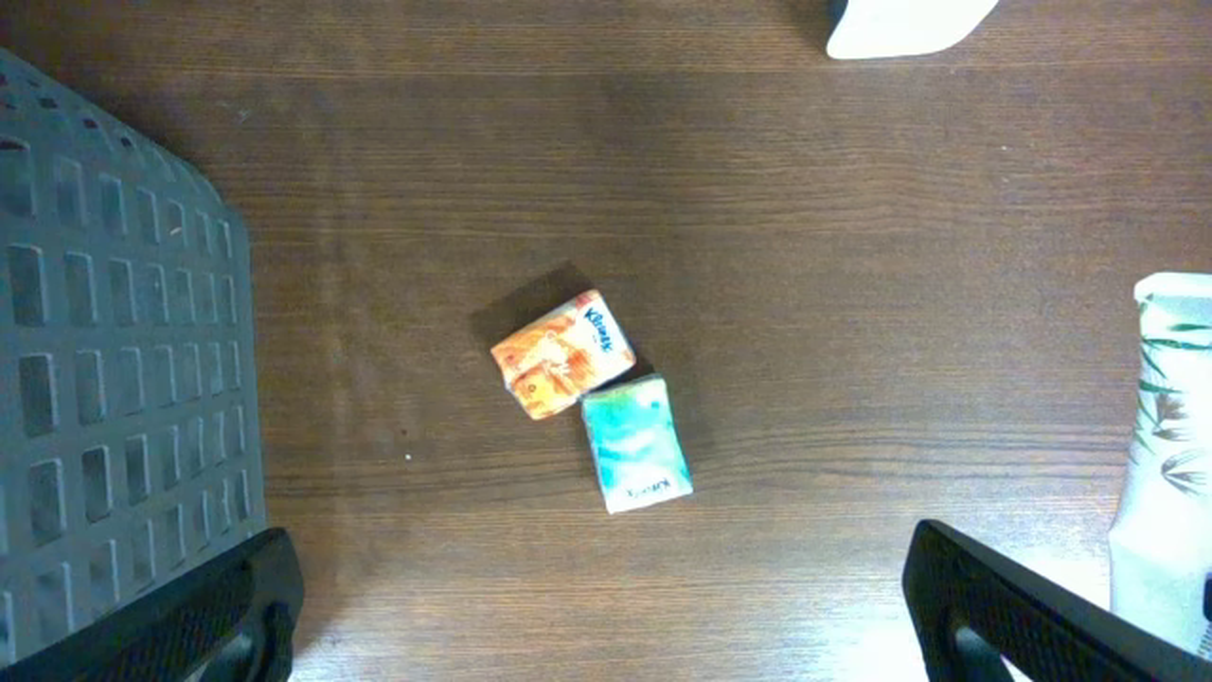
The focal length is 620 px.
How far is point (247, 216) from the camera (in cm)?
38.8
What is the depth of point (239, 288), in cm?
37.2
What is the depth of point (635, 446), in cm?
37.1
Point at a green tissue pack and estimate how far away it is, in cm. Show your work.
Position in the image: (635, 446)
Edge pixels: (618, 384), (651, 504)
Size in pixels = √((651 - 618)² + (504 - 384)²) = 124 px
Real size ≈ 7.6 cm
Distance from the camera = focal length × real size / size in pixels = 620 × 7.6 / 124 = 38.0 cm
